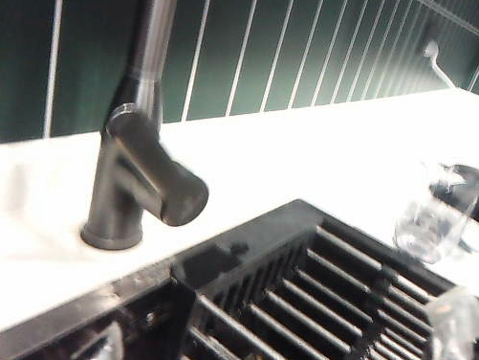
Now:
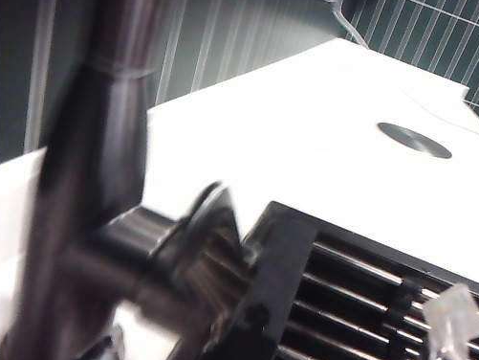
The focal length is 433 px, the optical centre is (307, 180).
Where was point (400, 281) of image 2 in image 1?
[380, 266]
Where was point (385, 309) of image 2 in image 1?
[369, 290]
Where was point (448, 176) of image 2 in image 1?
out of view
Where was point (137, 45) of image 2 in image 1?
[151, 64]
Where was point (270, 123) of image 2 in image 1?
[336, 150]
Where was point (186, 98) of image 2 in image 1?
[253, 119]
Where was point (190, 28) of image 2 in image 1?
[252, 69]
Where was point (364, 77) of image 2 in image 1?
[471, 125]
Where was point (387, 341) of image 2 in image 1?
[369, 317]
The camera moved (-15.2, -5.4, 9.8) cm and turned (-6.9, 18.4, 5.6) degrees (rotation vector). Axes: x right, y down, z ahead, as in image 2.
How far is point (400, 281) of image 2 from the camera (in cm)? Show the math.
Same point in image 1: (380, 266)
Lens distortion: small
Corrected for the turn = (380, 266) rotated by (6.9, -18.4, -5.6) degrees = (245, 212)
Disparity in x = 245 - 400 = -155 px
Pixels from centre = 245 - 307 = -62 px
Depth = (focal length · move right - pixels from centre · move ahead) / disparity = (433 · (-15.2) - (-62) · 9.8) / (-155) = (-6581.6 - (-607.6)) / (-155) = -5974 / (-155) = 38.5 cm
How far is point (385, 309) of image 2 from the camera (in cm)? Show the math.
Same point in image 1: (369, 290)
Lens distortion: small
Corrected for the turn = (369, 290) rotated by (6.9, -18.4, -5.6) degrees = (237, 236)
Disparity in x = 237 - 385 = -148 px
Pixels from centre = 237 - 307 = -70 px
Depth = (focal length · move right - pixels from centre · move ahead) / disparity = (433 · (-15.2) - (-70) · 9.8) / (-148) = (-6581.6 - (-686)) / (-148) = -5895.6 / (-148) = 39.8 cm
